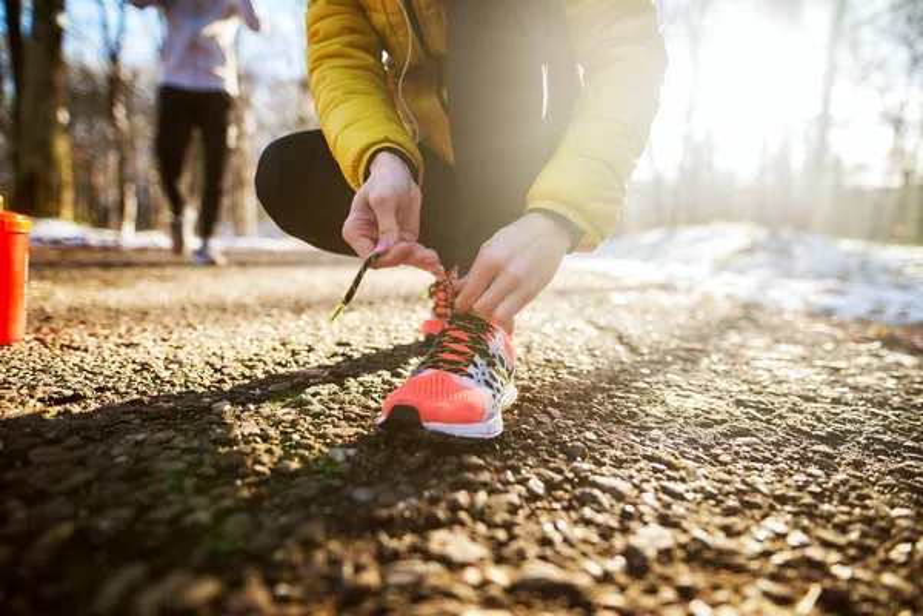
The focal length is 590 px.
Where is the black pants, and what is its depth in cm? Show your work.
Location: (177, 142)
Edges: (188, 90), (203, 237)
Span in pixels = sqrt((203 - 188)**2 + (237 - 90)**2) = 148 px
Real span ~ 88.0 cm
Distance from the camera = focal length * real span / span in pixels = 590 * 88.0 / 148 = 350.8 cm
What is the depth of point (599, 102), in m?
1.29
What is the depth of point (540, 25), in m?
1.49
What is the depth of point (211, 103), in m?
3.51
